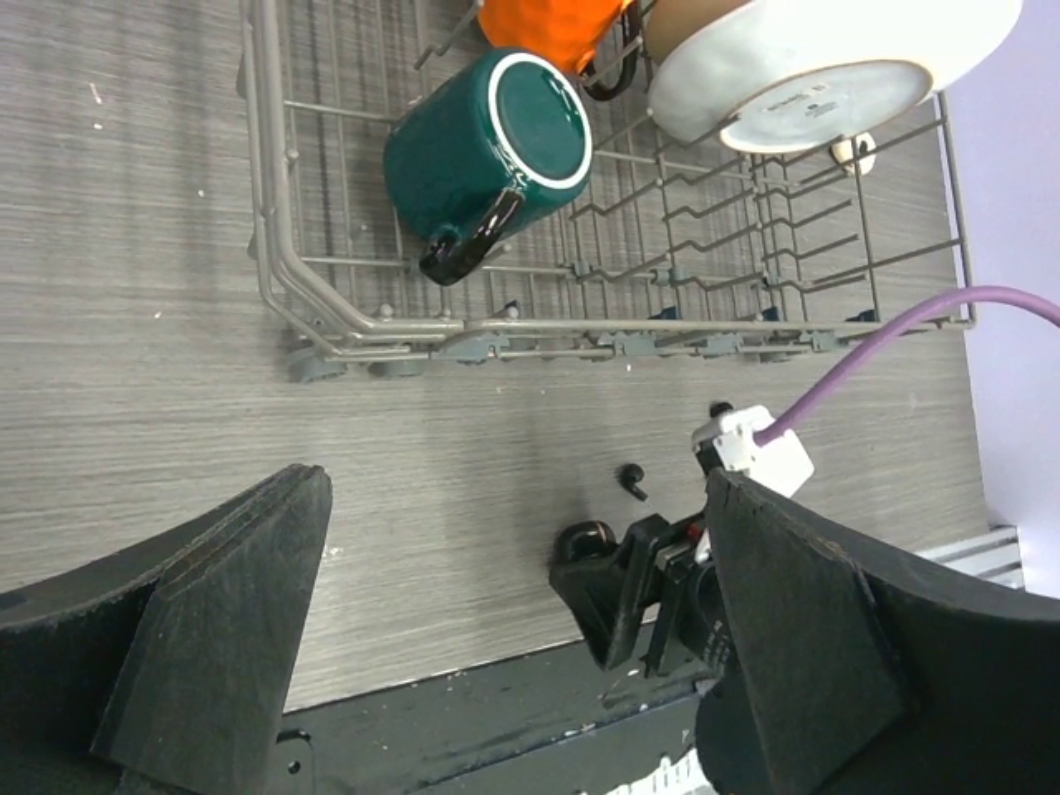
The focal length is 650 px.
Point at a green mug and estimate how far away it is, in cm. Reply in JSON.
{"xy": [491, 153], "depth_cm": 30.6}
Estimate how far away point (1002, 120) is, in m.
0.756
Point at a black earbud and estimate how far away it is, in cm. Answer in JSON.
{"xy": [631, 472], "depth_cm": 47.4}
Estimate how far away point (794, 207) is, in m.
0.620
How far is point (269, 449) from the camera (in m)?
0.359
